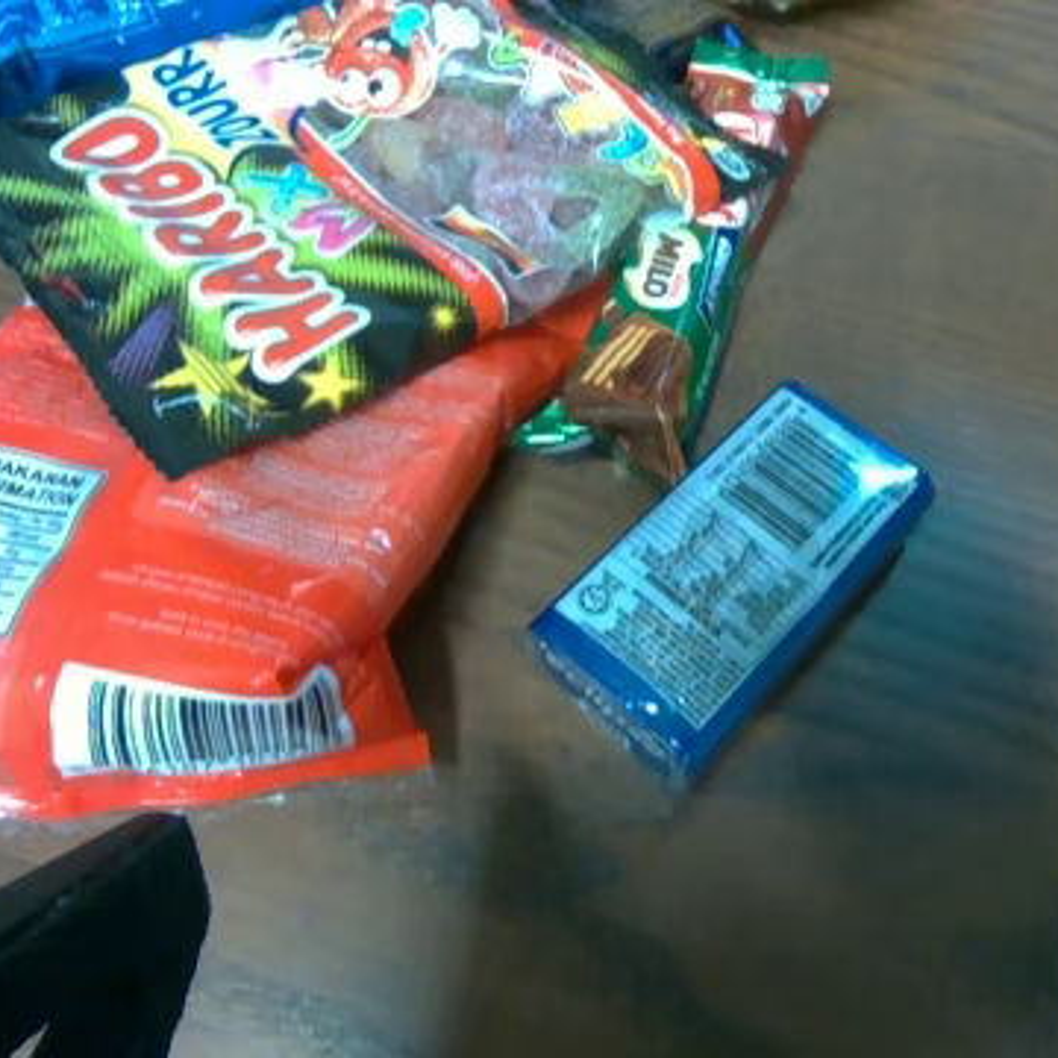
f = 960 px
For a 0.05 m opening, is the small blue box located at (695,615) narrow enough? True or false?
True.
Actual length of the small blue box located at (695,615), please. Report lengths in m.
Physically, the small blue box located at (695,615) is about 0.077 m in length.
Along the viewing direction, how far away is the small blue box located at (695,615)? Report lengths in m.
The small blue box located at (695,615) is at a depth of 0.171 m.
